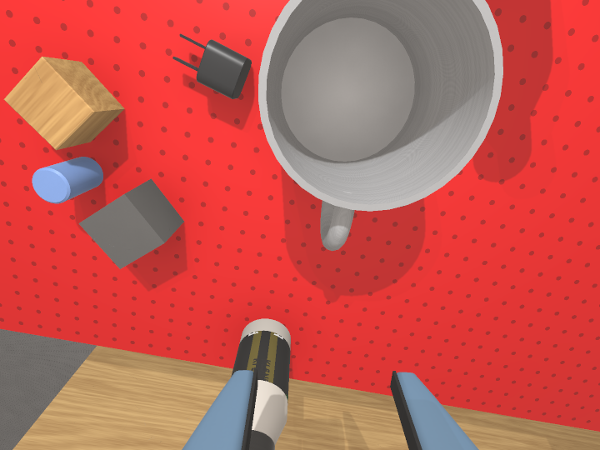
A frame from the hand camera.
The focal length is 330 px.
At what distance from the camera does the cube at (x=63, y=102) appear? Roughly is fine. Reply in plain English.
I'd say 181 millimetres.
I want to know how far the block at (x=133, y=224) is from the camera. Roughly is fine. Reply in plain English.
I'd say 205 millimetres.
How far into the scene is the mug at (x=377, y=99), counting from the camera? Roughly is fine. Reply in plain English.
Looks like 208 millimetres.
